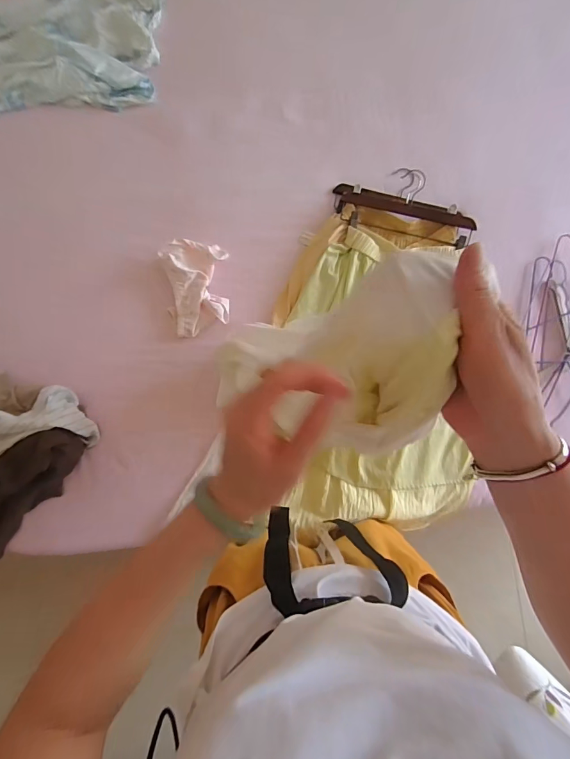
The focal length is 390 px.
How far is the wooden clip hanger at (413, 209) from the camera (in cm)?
90.3
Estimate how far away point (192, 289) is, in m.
0.86
